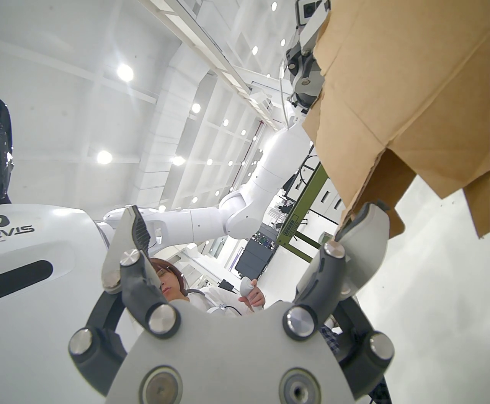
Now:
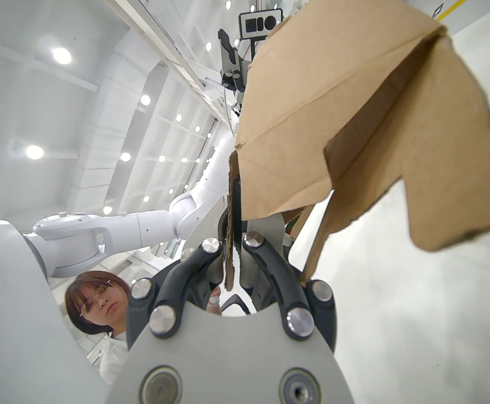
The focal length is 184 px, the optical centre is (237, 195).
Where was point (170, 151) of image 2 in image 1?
[217, 155]
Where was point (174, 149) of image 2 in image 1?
[221, 153]
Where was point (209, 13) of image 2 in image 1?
[254, 18]
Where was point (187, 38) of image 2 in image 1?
[233, 46]
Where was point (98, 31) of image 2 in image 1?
[155, 48]
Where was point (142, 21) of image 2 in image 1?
[193, 34]
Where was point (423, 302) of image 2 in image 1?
out of view
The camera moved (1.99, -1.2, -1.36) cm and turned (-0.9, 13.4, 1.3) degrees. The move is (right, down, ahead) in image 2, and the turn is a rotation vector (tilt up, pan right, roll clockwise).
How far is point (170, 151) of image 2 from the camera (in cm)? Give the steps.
In image 1: (217, 155)
Lens distortion: small
With the camera's turn undone = (217, 155) rotated by (0.9, -13.4, -1.3) degrees = (170, 151)
Shift in x = 170 - 170 = 0 px, too small to triangulate
Depth ≈ 570.7 cm
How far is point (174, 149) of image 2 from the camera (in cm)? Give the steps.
In image 1: (221, 153)
Lens distortion: small
With the camera's turn undone = (221, 153) rotated by (0.9, -13.4, -1.3) degrees = (175, 149)
Shift in x = 175 - 174 = 1 px, too small to triangulate
Depth ≈ 582.3 cm
